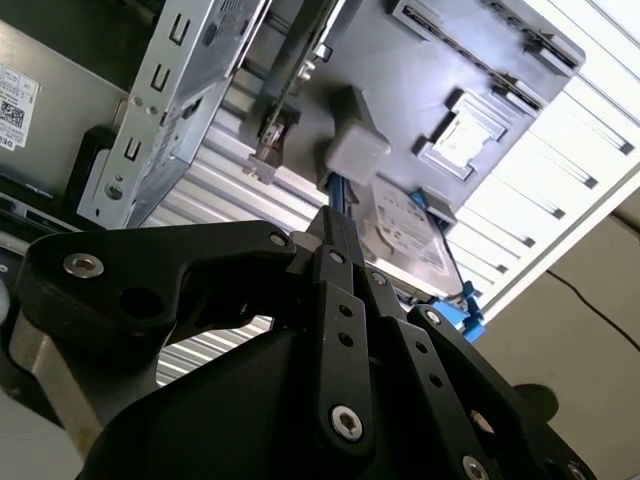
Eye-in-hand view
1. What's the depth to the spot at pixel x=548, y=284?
Close to 1.43 metres.
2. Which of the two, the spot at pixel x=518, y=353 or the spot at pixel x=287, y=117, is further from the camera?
The spot at pixel x=518, y=353 is further.
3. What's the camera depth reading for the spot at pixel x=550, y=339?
Depth: 1.58 metres.
